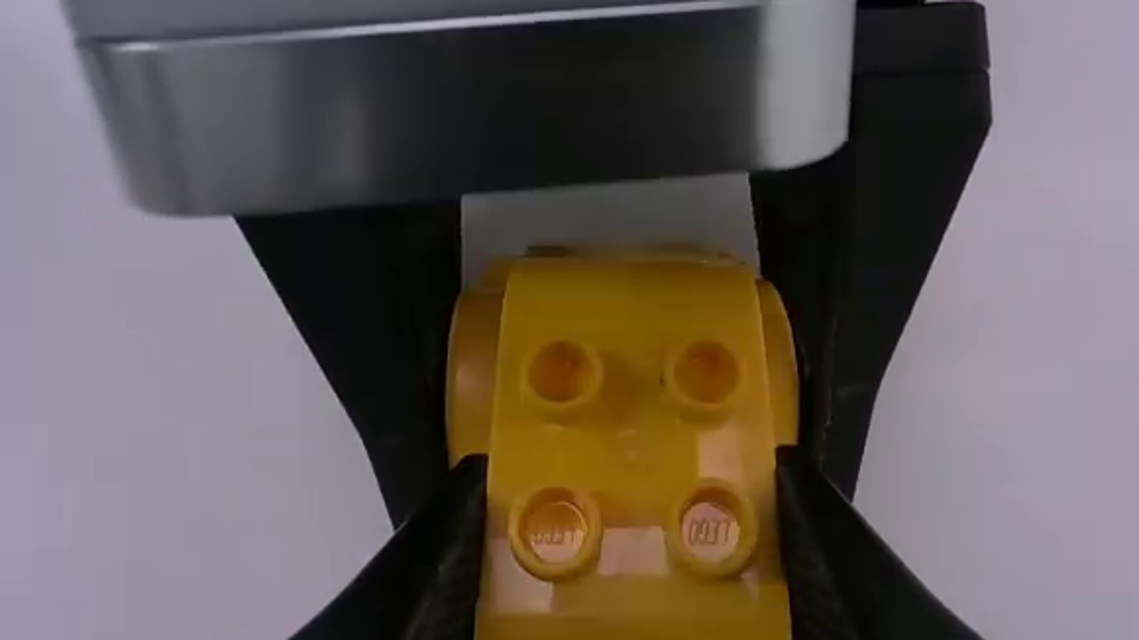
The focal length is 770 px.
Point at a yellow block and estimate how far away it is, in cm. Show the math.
Location: (625, 389)
Opposite edges: (489, 464), (772, 464)
Apparent span = 772 - 489 = 283 px
True span ≈ 3.2 cm
Distance from the camera = focal length · true span / apparent span = 770 · 3.2 / 283 = 8.7 cm
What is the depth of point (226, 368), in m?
0.151
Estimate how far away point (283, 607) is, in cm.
12.9
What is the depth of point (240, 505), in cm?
13.8
